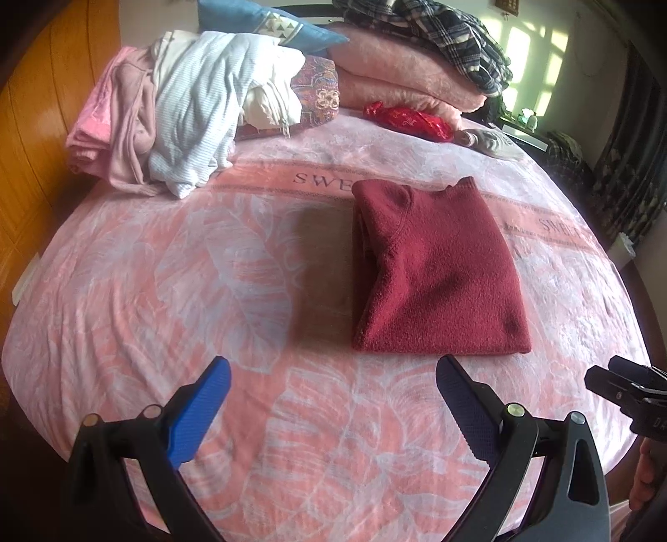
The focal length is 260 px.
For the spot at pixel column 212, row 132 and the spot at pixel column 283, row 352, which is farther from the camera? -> The spot at pixel column 212, row 132
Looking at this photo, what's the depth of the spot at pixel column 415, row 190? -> 366 mm
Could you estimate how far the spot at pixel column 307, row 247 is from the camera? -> 363 mm
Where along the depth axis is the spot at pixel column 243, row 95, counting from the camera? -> 391 mm
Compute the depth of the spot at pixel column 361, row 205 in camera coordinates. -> 326 mm
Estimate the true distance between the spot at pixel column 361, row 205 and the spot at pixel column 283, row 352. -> 209 mm
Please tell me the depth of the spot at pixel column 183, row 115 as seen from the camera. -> 382 mm
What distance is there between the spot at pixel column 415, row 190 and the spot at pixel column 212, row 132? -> 388 mm
